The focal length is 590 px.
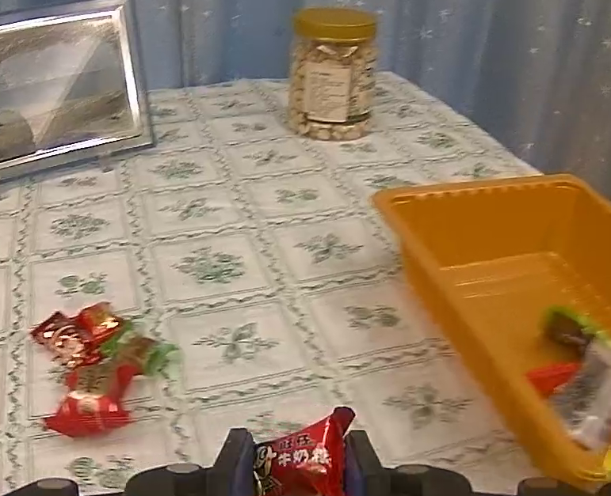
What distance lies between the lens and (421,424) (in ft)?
1.112

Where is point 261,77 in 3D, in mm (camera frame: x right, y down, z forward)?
(-68, -268, 905)

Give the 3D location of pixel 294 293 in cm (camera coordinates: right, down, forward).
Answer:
(-0.8, 3.3, 43.8)

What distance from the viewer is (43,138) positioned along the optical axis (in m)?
0.550

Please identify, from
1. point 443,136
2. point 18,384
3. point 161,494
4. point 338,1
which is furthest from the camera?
point 338,1

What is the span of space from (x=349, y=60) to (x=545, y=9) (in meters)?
0.533

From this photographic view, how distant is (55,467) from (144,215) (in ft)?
0.862

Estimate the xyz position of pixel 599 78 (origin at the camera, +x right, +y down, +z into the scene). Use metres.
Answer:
(0.666, -0.398, 1.198)

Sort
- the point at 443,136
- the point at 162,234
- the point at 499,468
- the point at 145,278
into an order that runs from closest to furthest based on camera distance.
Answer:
the point at 499,468, the point at 145,278, the point at 162,234, the point at 443,136

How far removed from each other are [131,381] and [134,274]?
11.8cm

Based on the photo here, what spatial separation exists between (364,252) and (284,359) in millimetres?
138

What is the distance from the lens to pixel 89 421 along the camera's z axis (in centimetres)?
29.9

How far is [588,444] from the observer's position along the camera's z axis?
0.279 m

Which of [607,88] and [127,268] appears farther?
[607,88]

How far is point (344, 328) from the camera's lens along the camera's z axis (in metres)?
0.409

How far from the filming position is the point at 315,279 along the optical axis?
452mm

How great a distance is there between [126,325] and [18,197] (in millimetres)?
245

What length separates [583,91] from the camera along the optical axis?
1.205 meters

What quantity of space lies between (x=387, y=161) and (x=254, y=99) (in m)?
0.236

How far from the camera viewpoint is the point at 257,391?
355mm

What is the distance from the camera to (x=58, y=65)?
1.786ft

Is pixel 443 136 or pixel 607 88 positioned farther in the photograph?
pixel 607 88

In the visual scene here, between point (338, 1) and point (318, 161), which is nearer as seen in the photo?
point (318, 161)
